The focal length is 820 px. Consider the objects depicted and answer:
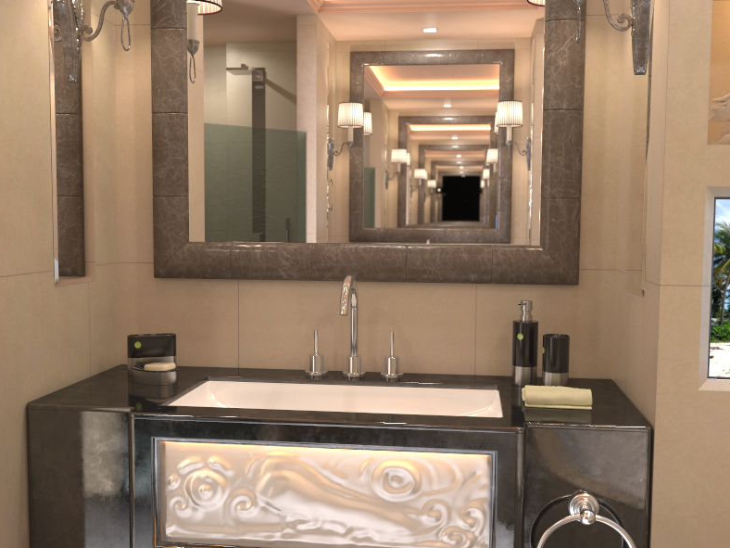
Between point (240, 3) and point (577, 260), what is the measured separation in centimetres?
110

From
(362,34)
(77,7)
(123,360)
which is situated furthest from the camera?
(123,360)

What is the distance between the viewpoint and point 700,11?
1567mm

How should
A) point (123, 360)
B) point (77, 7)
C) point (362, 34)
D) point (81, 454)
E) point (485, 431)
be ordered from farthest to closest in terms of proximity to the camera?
point (123, 360)
point (362, 34)
point (77, 7)
point (81, 454)
point (485, 431)

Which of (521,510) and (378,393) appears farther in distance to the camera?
(378,393)

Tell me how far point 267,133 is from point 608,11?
2.94ft

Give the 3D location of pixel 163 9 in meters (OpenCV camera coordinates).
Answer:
(-0.53, -0.69, 2.17)

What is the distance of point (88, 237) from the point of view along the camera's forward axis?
2079mm

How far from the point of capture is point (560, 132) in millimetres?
2056

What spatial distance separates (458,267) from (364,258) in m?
0.24

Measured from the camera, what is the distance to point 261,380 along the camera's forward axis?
2101mm

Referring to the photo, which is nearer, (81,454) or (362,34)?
(81,454)

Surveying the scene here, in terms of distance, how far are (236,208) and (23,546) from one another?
0.96 metres

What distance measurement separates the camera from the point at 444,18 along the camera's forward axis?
6.87 ft

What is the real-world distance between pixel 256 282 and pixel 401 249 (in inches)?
16.1

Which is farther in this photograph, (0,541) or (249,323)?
(249,323)

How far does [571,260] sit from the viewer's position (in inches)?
81.7

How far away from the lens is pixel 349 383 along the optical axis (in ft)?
6.80

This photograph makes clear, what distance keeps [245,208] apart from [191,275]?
0.77ft

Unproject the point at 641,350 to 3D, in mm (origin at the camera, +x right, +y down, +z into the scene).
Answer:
(598, 164, 1769)

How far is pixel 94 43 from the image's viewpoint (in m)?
2.11

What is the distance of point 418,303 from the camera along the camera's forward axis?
217 centimetres

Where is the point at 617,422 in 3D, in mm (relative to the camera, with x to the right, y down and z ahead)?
(512, 301, 1658)
